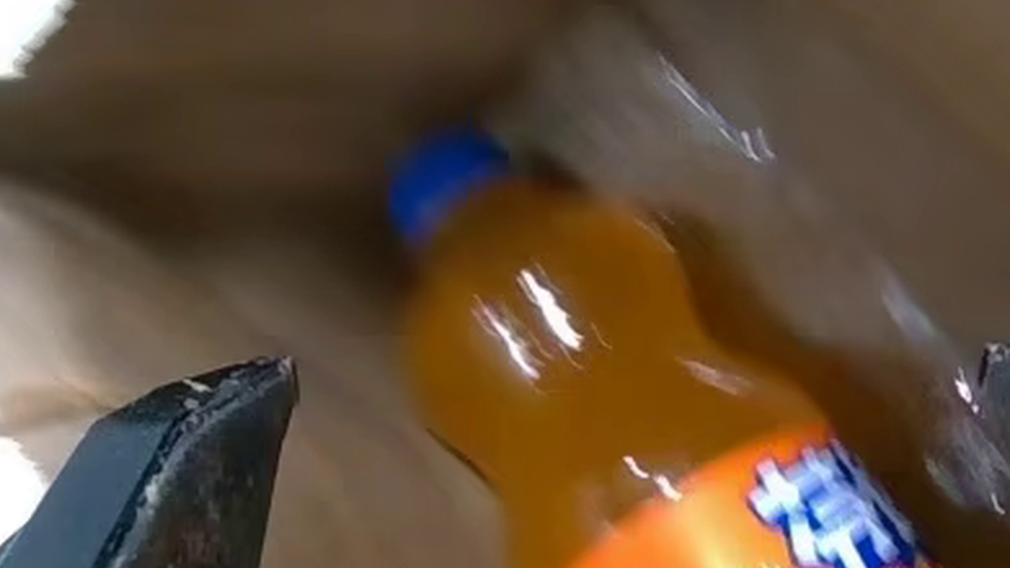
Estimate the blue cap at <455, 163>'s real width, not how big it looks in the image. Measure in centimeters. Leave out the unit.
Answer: 2.4
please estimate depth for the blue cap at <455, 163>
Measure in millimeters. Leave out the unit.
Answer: 190
